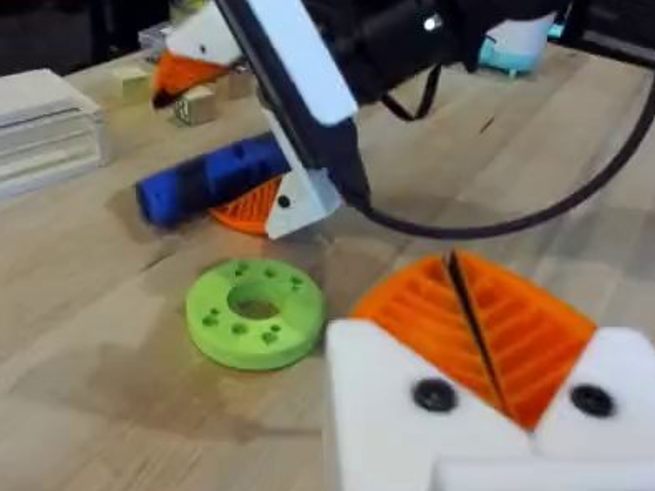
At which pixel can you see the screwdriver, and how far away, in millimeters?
(213, 178), 471 millimeters

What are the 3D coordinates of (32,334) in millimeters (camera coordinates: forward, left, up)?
(370, 185, -55)

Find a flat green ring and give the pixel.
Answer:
(256, 311)

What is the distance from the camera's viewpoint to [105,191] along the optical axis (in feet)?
1.641

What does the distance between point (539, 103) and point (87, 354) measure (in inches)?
23.30

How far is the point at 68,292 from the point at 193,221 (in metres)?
0.115

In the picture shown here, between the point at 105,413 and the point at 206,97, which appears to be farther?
the point at 206,97

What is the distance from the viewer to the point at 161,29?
2.362 ft

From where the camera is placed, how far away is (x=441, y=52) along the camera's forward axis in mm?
373

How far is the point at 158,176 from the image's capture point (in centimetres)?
45.8

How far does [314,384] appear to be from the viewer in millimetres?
361

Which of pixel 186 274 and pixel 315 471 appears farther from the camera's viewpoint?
pixel 186 274

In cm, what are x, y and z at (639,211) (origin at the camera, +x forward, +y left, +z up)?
(55.7, -28.1, 3.1)

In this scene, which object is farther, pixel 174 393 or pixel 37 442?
pixel 174 393

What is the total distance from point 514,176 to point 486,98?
0.595 feet

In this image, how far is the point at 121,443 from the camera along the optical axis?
1.038 ft

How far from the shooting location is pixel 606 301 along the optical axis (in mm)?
452

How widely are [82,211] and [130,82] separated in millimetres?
200

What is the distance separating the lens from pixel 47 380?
0.343m
